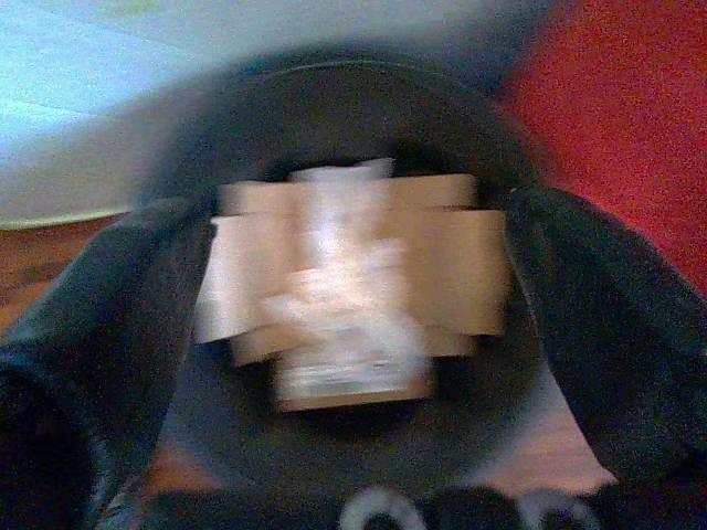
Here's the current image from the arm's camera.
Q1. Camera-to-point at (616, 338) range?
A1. 6.5 cm

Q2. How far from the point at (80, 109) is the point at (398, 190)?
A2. 22.4 cm

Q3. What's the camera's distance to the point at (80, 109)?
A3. 29.2 cm

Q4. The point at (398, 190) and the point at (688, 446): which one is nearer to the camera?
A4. the point at (688, 446)

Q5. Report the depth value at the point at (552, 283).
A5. 8.2 cm

